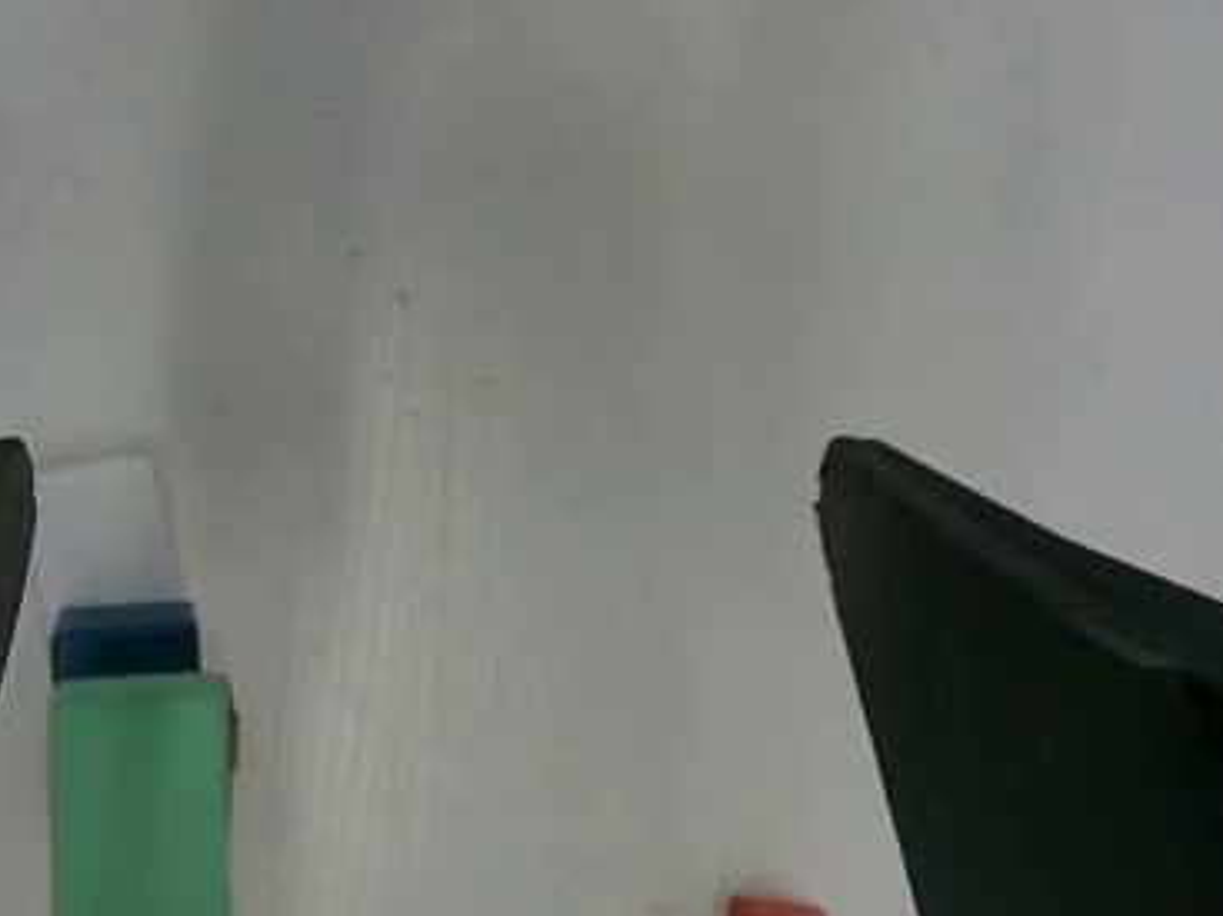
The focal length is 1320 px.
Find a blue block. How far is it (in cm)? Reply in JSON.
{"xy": [128, 634], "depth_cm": 26.7}
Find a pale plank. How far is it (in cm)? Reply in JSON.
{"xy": [114, 497], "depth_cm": 29.8}
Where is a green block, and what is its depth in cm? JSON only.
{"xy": [144, 861], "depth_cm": 21.9}
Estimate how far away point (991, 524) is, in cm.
11.2
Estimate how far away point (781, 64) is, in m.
0.348
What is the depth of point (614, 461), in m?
0.330
